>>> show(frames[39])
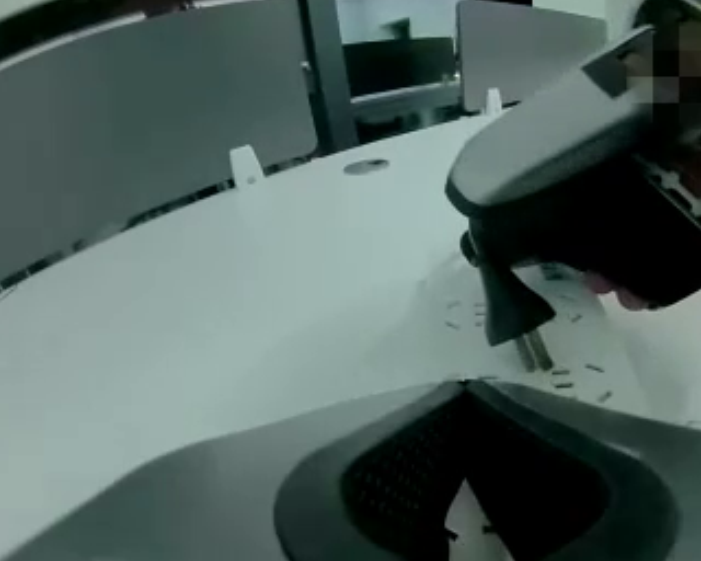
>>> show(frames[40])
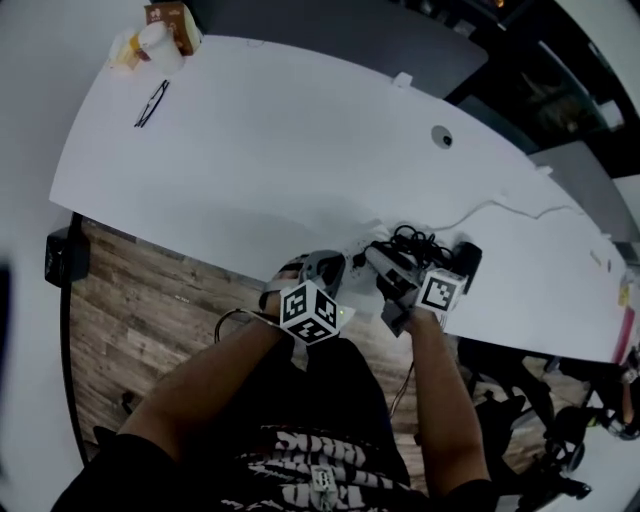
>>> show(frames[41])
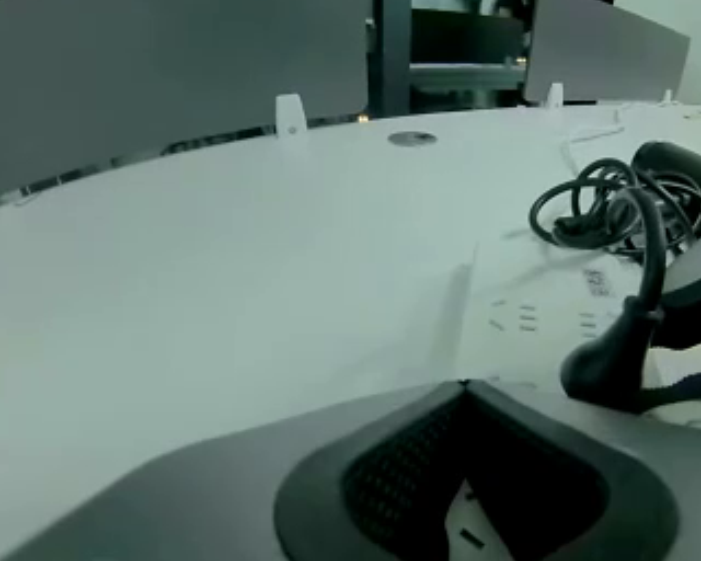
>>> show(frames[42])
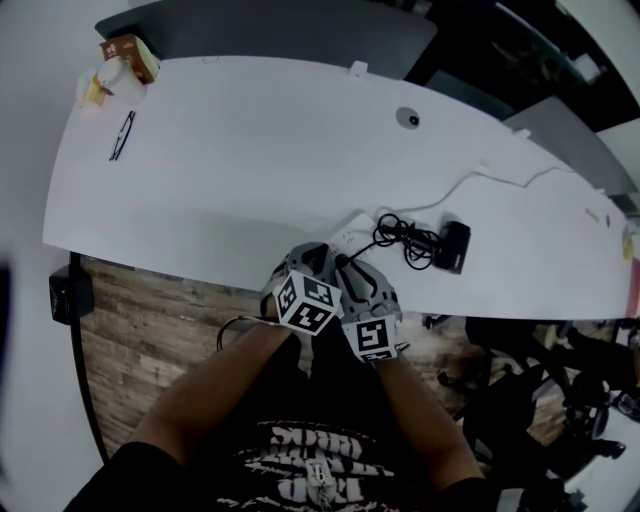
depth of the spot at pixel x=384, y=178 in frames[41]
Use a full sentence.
The distance between the lens and the spot at pixel x=384, y=178 in frames[41] is 33.3 cm.

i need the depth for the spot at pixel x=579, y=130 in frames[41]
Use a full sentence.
The spot at pixel x=579, y=130 in frames[41] has a depth from the camera of 43.0 cm.

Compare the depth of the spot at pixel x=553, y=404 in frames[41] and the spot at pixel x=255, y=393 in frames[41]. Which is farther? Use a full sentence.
Depth comparison of the spot at pixel x=553, y=404 in frames[41] and the spot at pixel x=255, y=393 in frames[41]: the farther is the spot at pixel x=255, y=393 in frames[41].

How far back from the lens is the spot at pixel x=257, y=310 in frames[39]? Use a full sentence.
The image puts the spot at pixel x=257, y=310 in frames[39] at a depth of 25.1 cm.

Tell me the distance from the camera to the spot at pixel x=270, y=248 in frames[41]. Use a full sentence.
The distance between the camera and the spot at pixel x=270, y=248 in frames[41] comes out to 25.8 cm.

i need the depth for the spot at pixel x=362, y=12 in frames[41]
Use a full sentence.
From the lens, the spot at pixel x=362, y=12 in frames[41] is about 37.5 cm away.

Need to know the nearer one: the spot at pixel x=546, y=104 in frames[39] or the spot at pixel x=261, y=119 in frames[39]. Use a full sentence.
Of the spot at pixel x=261, y=119 in frames[39] and the spot at pixel x=546, y=104 in frames[39], the one nearer the lens is the spot at pixel x=546, y=104 in frames[39].

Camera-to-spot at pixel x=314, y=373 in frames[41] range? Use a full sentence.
Looking through the camera, the spot at pixel x=314, y=373 in frames[41] is about 17.2 cm away.

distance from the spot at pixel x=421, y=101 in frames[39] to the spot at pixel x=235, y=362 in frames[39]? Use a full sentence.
Between the spot at pixel x=421, y=101 in frames[39] and the spot at pixel x=235, y=362 in frames[39], the distance is 106.7 cm.

